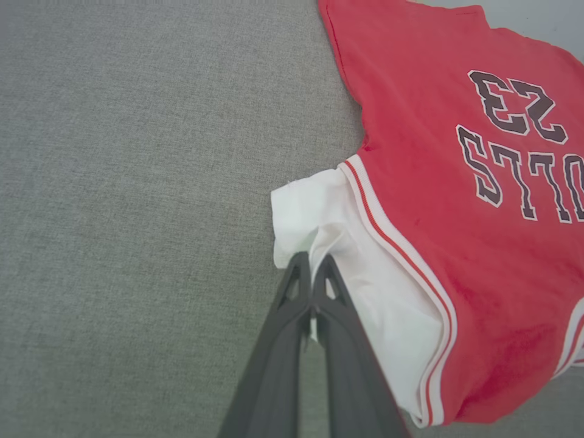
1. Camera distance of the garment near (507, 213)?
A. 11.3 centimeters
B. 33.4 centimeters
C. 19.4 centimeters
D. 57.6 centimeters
C.
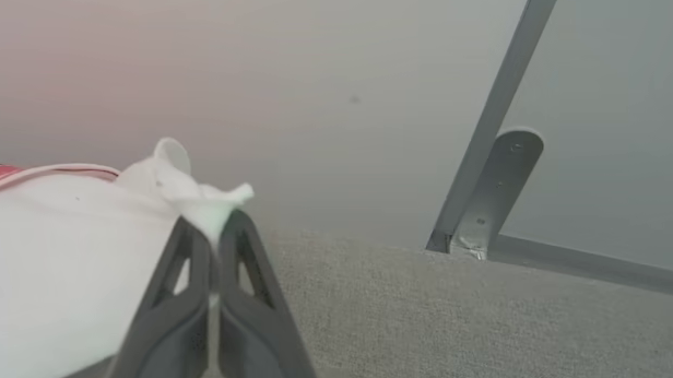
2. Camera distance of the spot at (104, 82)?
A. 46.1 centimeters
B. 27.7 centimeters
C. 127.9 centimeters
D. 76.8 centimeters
A.
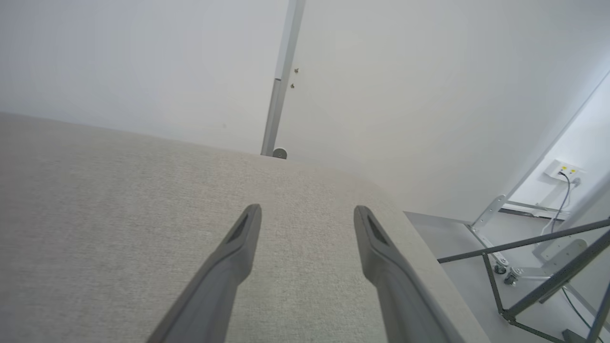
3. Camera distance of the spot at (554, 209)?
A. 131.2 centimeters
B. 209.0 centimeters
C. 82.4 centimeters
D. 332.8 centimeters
A.
